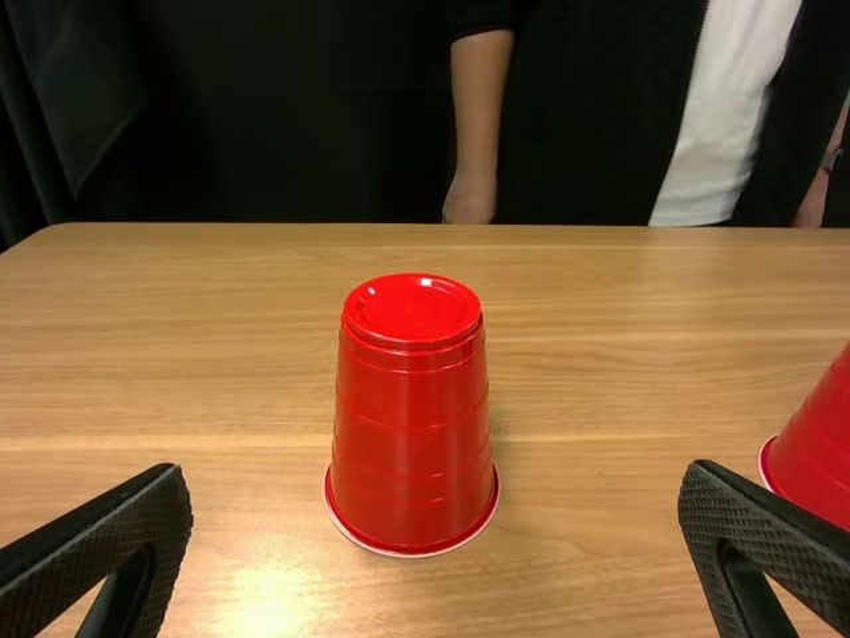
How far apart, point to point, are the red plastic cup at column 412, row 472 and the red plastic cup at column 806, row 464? 0.208 m
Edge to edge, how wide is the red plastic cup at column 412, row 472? 0.070 m
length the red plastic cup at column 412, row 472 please 0.134 m
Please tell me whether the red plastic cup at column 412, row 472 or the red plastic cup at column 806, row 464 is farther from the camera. the red plastic cup at column 806, row 464
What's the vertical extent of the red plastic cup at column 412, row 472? 0.113 m
